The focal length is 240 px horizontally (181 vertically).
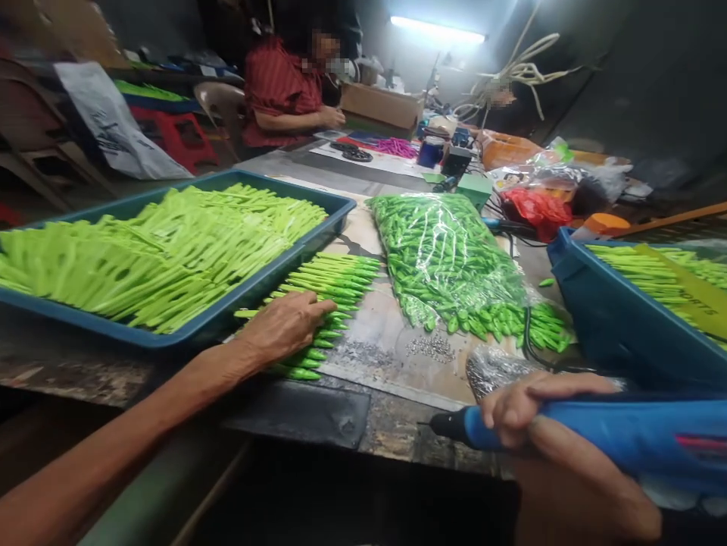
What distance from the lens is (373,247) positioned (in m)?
0.49

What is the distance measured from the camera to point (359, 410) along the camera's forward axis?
249mm

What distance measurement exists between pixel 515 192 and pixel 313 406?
0.96m

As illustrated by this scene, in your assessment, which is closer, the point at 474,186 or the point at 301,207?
the point at 301,207

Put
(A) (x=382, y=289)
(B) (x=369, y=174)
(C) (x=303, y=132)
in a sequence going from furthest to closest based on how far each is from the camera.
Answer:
(C) (x=303, y=132)
(B) (x=369, y=174)
(A) (x=382, y=289)

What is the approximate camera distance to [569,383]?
0.403 ft

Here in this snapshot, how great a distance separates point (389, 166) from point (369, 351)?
3.085 feet

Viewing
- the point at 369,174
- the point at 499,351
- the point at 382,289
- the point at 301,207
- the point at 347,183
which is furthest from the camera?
the point at 369,174

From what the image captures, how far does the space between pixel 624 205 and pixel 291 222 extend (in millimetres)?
2770

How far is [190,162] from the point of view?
6.068 ft

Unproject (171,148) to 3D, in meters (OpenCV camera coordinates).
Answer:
(-1.299, -1.131, 1.799)

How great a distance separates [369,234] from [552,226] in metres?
0.61

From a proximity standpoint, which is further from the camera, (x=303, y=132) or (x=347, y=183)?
(x=303, y=132)

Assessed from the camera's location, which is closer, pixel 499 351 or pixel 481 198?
pixel 499 351

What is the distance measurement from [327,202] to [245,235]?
21.4cm

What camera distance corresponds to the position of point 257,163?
75.9 cm

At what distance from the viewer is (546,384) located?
0.12m

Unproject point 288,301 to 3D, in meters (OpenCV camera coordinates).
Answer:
(-0.077, 0.039, 0.258)

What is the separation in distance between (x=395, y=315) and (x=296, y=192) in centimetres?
40.6

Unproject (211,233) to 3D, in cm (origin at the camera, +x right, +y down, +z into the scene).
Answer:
(-20.9, -7.4, 35.9)

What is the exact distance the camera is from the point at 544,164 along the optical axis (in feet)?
2.59

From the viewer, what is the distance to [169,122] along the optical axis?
1604 mm

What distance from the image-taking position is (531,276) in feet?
1.56
